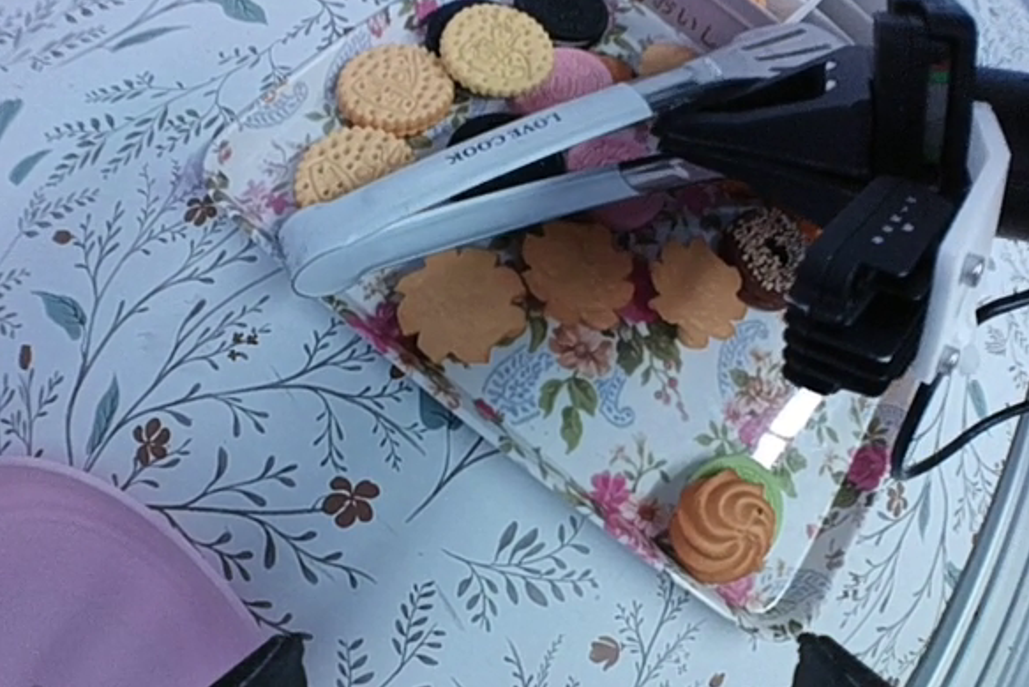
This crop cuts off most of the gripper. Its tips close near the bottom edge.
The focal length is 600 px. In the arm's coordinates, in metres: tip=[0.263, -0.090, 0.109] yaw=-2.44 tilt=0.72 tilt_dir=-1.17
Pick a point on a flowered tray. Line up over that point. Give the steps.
Flowered tray: pixel (696, 415)
Spot straight below the gripper: (472, 596)
Error right in the picture ≈ 0.085 m
Error up in the picture ≈ 0.065 m
Picture right, in the arm's axes = (cos(yaw), sin(yaw)) = (cos(-2.44), sin(-2.44)) = (-0.764, -0.645)
Picture up, in the arm's axes = (-sin(yaw), cos(yaw)) = (0.645, -0.764)
Move = error right × picture right + error up × picture up = 0.085 × (-0.764, -0.645) + 0.065 × (0.645, -0.764) = (-0.023, -0.104) m
Goal = tip + move = (0.263, -0.090) + (-0.023, -0.104) = (0.240, -0.194) m
Distance to move = √((-0.023)² + (-0.104)²) = 0.107 m
Lined up to begin with (within 0.02 m)? 0.107 ≥ 0.02, so no
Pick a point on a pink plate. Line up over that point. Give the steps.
Pink plate: pixel (76, 629)
Spot straight below the gripper: (472, 596)
Error right in the picture ≈ -0.142 m
Error up in the picture ≈ -0.023 m
Picture right, in the arm's axes = (cos(yaw), sin(yaw)) = (cos(-2.44), sin(-2.44)) = (-0.764, -0.645)
Picture up, in the arm's axes = (-sin(yaw), cos(yaw)) = (0.645, -0.764)
Move = error right × picture right + error up × picture up = -0.142 × (-0.764, -0.645) + (-0.023) × (0.645, -0.764) = (0.094, 0.109) m
Goal = tip + move = (0.263, -0.090) + (0.094, 0.109) = (0.357, 0.019) m
Distance to move = √(0.094² + 0.109²) = 0.144 m
Lined up to begin with (within 0.02 m)? 0.144 ≥ 0.02, so no
